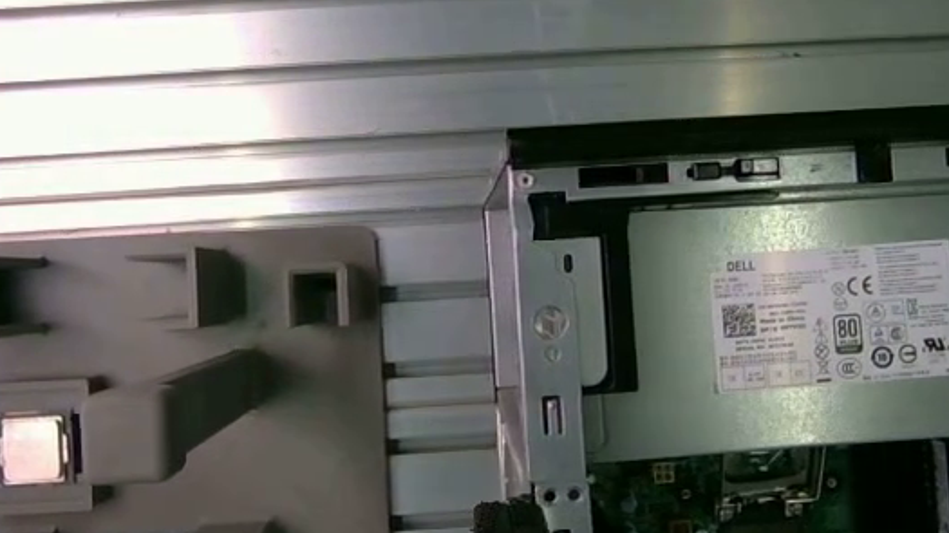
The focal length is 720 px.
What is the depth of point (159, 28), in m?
0.38
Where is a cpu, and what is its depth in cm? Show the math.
Pixel: (37, 447)
Edge pixels: (34, 416), (34, 483)
Size in pixels = 483 - 416 = 67 px
Actual size: about 3.3 cm
Depth = focal length * actual size / size in pixels = 720 * 3.3 / 67 = 35.5 cm
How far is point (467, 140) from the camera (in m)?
0.38
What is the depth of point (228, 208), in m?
0.38
